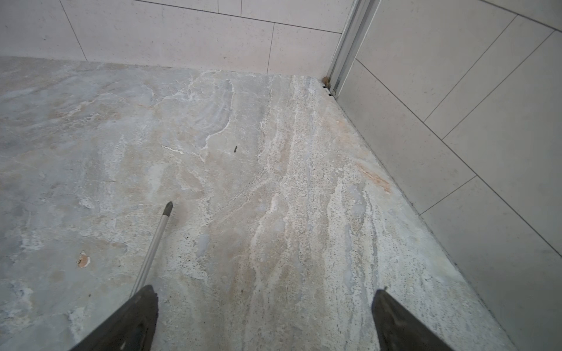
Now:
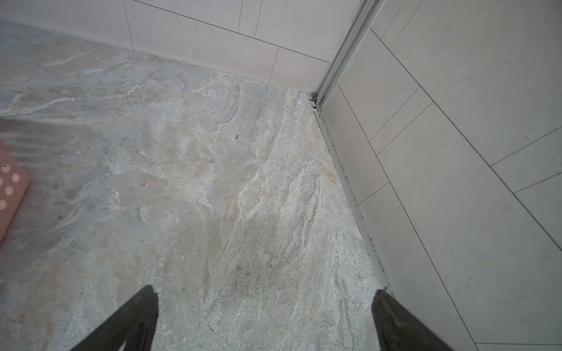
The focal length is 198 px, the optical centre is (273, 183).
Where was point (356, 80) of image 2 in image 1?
[385, 44]
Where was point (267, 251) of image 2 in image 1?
[317, 347]
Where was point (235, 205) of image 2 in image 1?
[248, 265]
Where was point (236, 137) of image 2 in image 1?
[235, 149]
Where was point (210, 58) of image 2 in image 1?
[187, 55]
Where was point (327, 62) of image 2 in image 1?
[339, 33]
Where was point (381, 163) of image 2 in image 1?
[456, 149]
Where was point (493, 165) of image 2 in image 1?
out of view
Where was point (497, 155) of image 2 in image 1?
out of view
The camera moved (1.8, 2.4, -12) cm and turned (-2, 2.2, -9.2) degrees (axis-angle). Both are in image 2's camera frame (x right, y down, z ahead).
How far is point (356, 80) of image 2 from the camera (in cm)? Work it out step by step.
Match in image 1: (385, 44)
Lens distortion: small, but non-square pixels can throw off triangulation
Estimated depth ≈ 44.5 cm
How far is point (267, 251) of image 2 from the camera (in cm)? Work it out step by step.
Match in image 1: (317, 347)
Lens distortion: small, but non-square pixels can throw off triangulation
Estimated depth ≈ 26.7 cm
